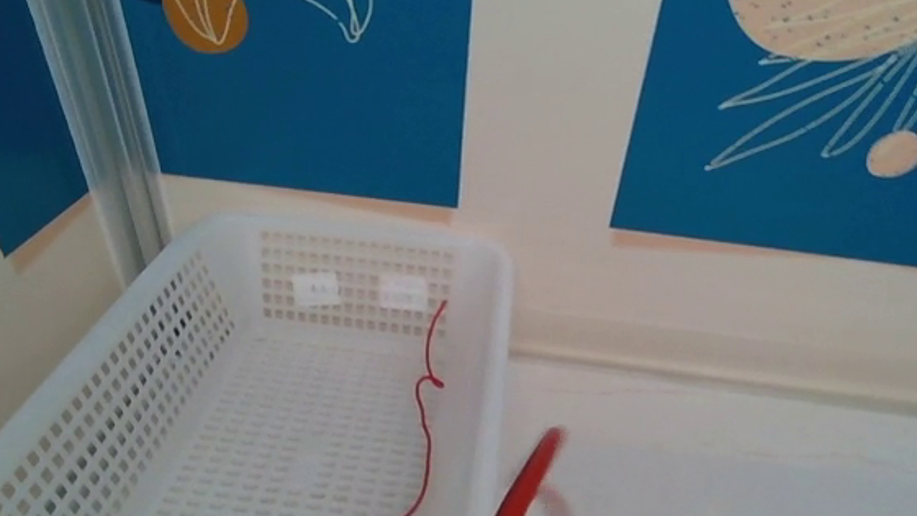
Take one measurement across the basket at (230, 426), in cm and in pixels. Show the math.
Physical span ~ 26.3 cm
Opposite edges: (20, 411), (497, 451)
Span in pixels = sqrt((497 - 20)**2 + (451 - 411)**2) = 479 px
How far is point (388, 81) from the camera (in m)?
0.466
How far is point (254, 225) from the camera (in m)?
0.534
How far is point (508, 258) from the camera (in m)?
0.515
